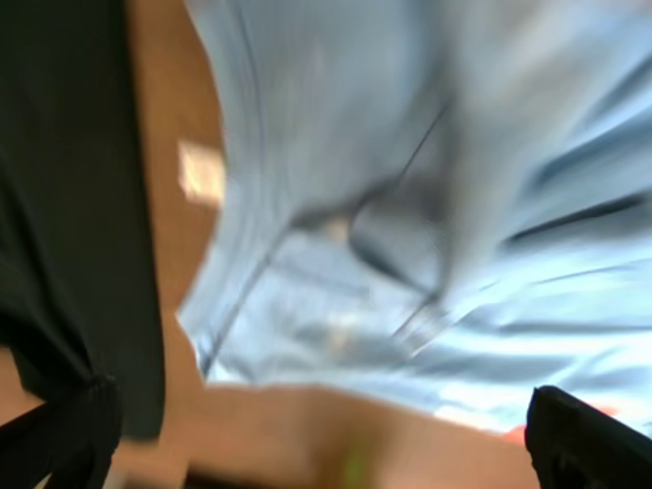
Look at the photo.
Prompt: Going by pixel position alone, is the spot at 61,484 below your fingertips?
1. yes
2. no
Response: 1. yes

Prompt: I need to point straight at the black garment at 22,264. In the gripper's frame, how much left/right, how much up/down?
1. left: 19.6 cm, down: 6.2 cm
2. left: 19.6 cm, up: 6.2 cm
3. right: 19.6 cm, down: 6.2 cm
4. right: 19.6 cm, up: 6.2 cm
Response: 1. left: 19.6 cm, down: 6.2 cm

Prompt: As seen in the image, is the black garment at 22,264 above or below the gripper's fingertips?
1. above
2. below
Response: 1. above

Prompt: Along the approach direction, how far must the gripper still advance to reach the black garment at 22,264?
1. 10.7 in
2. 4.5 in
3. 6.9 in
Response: 3. 6.9 in

